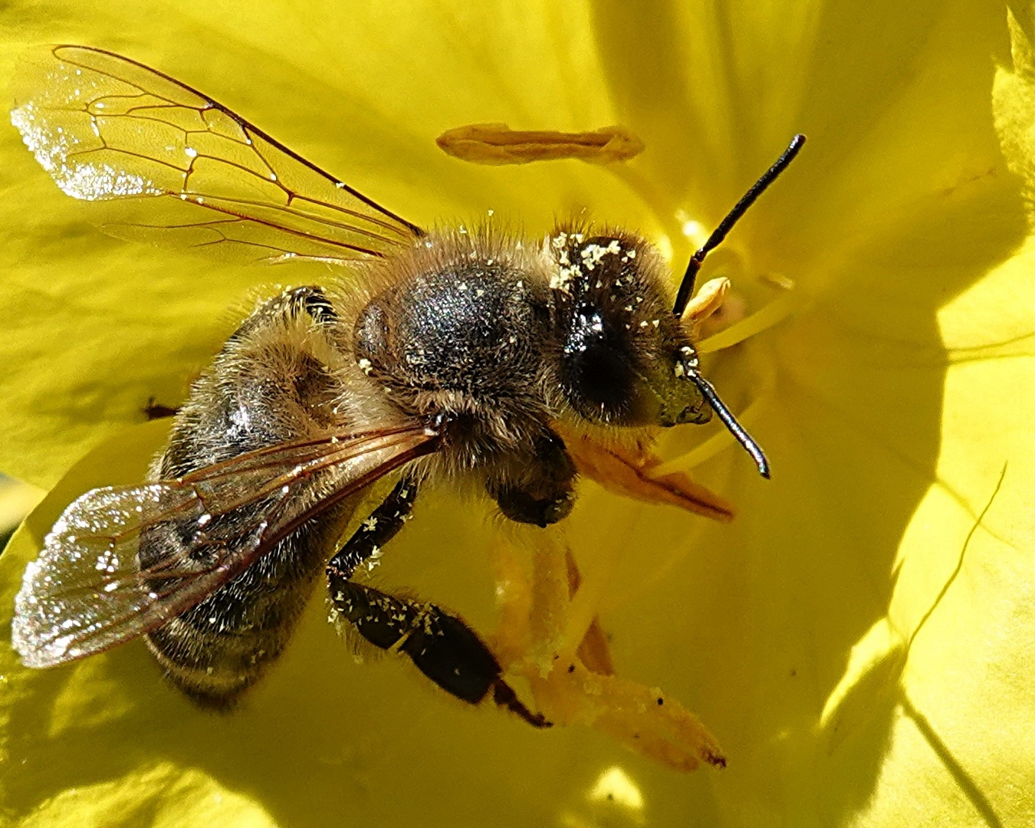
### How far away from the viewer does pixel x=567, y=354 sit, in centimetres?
Depth: 5 centimetres.

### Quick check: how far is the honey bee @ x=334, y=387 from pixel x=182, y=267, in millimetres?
They're about 8 millimetres apart.

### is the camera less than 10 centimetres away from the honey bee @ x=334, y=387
yep

